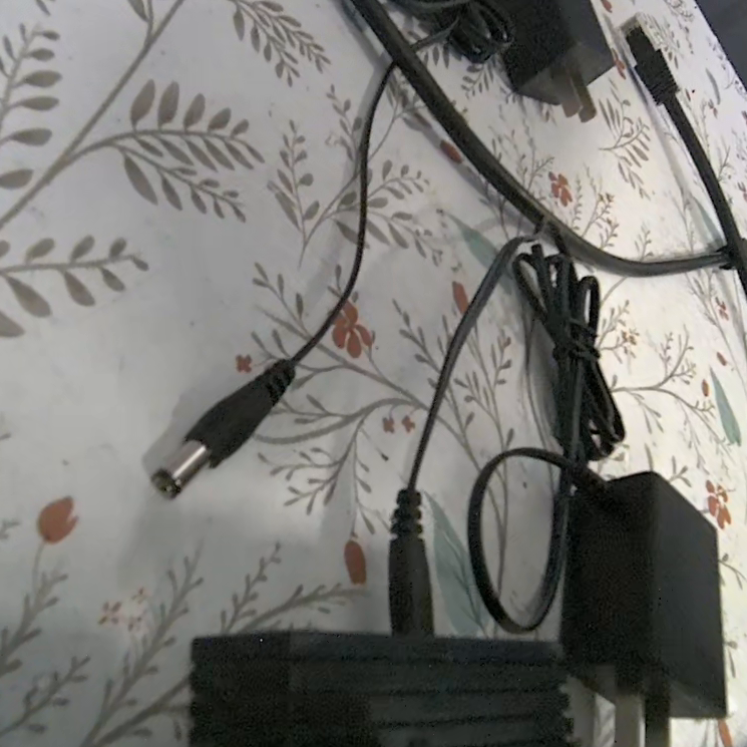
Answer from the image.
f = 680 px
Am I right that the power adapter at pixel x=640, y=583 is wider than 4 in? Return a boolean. false
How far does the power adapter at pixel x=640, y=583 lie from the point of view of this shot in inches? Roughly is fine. 7 in
